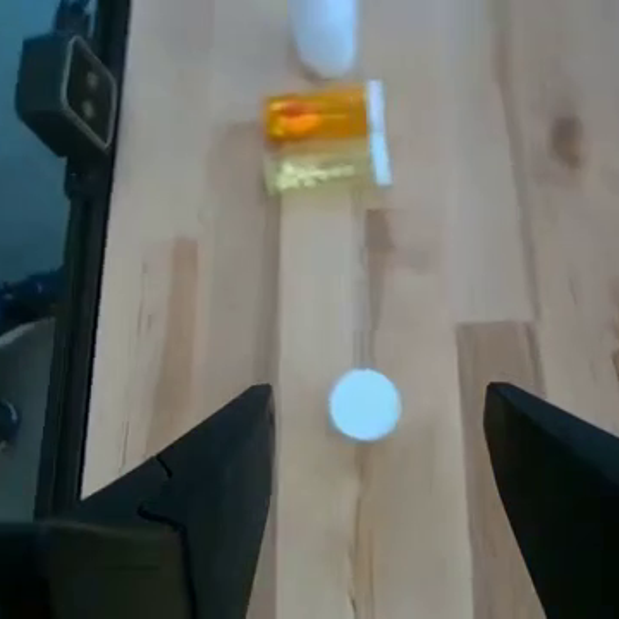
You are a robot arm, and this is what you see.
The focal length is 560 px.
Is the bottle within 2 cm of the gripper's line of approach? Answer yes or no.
No.
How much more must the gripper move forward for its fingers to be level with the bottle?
About 8.8 cm along the axis.
